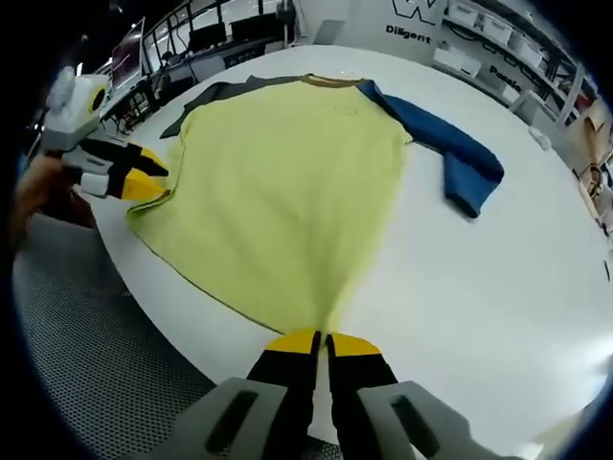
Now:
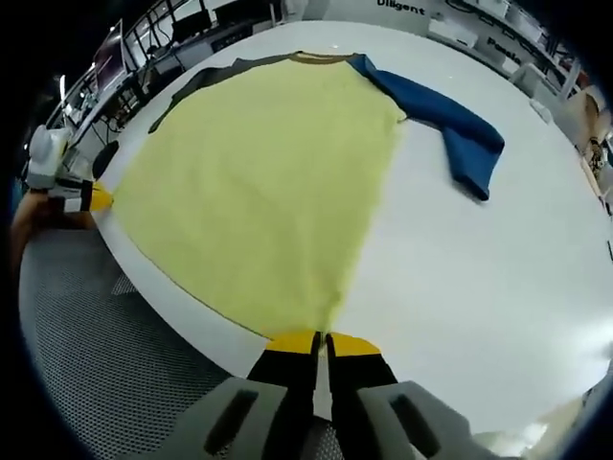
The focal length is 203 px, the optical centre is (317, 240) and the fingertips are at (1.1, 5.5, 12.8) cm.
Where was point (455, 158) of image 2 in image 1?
[454, 182]
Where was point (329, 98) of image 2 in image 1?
[338, 119]
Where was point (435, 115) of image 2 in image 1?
[439, 140]
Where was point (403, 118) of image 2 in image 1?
[409, 141]
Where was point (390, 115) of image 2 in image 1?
[398, 137]
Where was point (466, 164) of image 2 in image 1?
[465, 188]
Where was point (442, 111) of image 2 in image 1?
[446, 137]
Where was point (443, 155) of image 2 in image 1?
[443, 178]
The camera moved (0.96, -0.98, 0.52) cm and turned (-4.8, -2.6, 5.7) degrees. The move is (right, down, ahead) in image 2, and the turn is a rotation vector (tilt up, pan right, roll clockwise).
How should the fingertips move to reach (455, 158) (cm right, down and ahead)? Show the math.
In image 1: (454, 182)
Lens distortion: too large to triangulate
Depth by eye ≈ 16.9 cm
Right of the camera ≈ 14.9 cm
Down from the camera ≈ -8.8 cm
Offset = (right, down, depth) - fingertips = (14.9, -8.8, 16.9) - (1.1, 5.5, 12.8) = (13.8, -14.3, 4.1) cm
Between the fingers? no
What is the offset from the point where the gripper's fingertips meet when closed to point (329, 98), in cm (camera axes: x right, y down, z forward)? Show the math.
In image 1: (338, 119)
Lens distortion: too large to triangulate
Depth by eye ≈ 21.8 cm
Right of the camera ≈ 1.5 cm
Down from the camera ≈ -18.6 cm
Offset = (right, down, depth) - fingertips = (1.5, -18.6, 21.8) - (1.1, 5.5, 12.8) = (0.4, -24.1, 9.0) cm
Between the fingers? no
